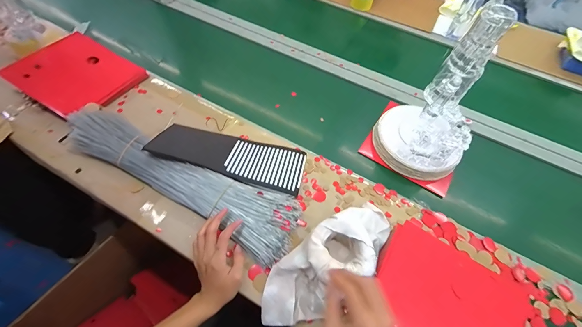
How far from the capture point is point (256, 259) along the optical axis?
18.81 inches

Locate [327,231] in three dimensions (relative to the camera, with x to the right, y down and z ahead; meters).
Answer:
(0.066, 0.123, 0.476)

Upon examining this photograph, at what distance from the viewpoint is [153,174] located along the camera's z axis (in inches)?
21.25

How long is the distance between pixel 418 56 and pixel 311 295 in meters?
1.453

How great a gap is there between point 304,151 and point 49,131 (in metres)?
0.608

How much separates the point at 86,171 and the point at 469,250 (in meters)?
0.811

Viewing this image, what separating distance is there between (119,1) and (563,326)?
1.984 meters

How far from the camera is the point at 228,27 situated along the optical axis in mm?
936

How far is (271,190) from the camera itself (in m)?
0.536

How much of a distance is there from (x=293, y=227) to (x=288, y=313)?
14.7cm

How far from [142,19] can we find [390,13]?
1355 millimetres

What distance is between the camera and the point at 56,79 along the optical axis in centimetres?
66.8

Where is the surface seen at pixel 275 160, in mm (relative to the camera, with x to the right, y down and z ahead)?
(-36, -6, 600)

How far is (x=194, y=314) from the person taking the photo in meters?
0.427

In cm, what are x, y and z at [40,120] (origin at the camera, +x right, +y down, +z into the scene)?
(-61.2, -10.6, 64.4)

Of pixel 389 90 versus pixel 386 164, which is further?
pixel 389 90

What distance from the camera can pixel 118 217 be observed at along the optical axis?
1149 mm

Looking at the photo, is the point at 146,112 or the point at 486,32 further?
the point at 146,112

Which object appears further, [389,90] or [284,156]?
[389,90]

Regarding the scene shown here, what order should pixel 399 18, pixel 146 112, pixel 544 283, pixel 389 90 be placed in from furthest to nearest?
1. pixel 399 18
2. pixel 389 90
3. pixel 146 112
4. pixel 544 283

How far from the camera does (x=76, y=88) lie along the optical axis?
0.683 metres

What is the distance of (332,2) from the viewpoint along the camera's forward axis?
3.435 ft

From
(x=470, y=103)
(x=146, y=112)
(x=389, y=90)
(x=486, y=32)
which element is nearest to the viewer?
(x=486, y=32)
